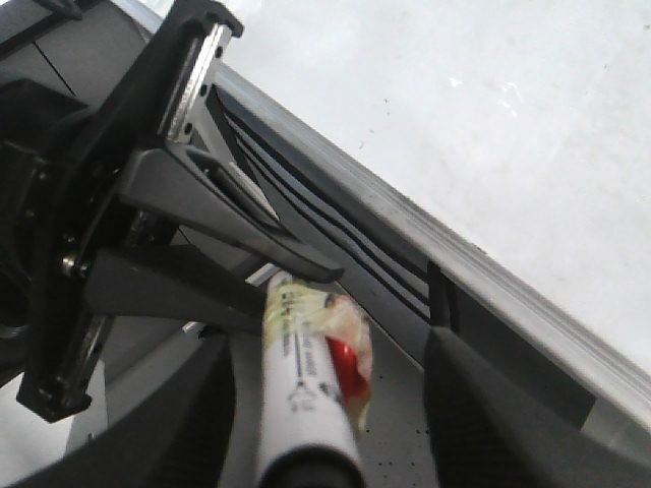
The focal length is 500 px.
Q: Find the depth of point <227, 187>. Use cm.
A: 17
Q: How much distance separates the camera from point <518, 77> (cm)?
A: 24
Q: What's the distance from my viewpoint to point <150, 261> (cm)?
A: 16
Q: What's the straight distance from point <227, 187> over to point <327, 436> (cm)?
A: 11
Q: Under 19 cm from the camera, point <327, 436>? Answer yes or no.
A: Yes
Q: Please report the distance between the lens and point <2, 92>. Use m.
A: 0.17
